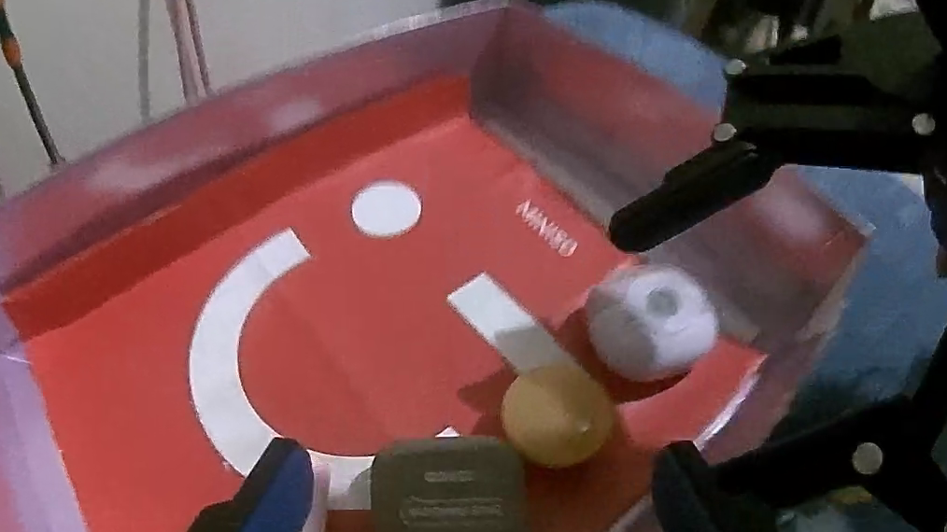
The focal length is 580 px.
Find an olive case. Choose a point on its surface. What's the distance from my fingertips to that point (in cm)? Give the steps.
Where the fingertips would meet: at (477, 449), depth ≈ 13.1 cm
Olive case: at (451, 510), depth ≈ 16.4 cm
Ahead = object depth − fingertip depth = 16.4 − 13.1 = 3.3 cm
Right of the fingertips ≈ -0.8 cm
Down from the fingertips ≈ 2.8 cm
Straight-line distance = √(ahead² + right² + down²) = √(3.3² + (-0.8)² + 2.8²) = 4.4 cm
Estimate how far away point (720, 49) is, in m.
1.951
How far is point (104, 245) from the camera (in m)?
0.203
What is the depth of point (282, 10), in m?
1.194
